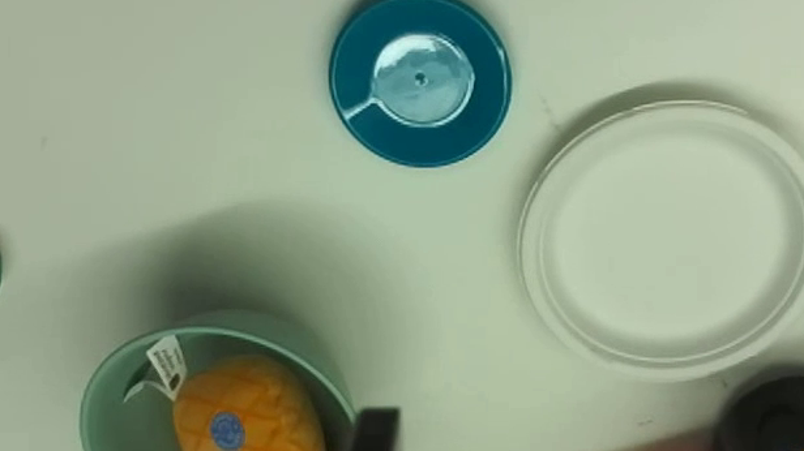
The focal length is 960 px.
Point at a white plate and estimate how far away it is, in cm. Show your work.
Pixel: (672, 224)
Edges: (590, 355), (757, 121)
Apparent span = √((757 - 590)² + (355 - 121)²) = 287 px
True span ≈ 17.0 cm
Depth = focal length × true span / apparent span = 960 × 17.0 / 287 = 56.9 cm
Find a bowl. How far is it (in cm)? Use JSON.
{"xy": [128, 433], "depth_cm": 58.1}
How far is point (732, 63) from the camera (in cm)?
50.9
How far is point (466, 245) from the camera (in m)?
0.574
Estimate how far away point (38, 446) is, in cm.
67.3
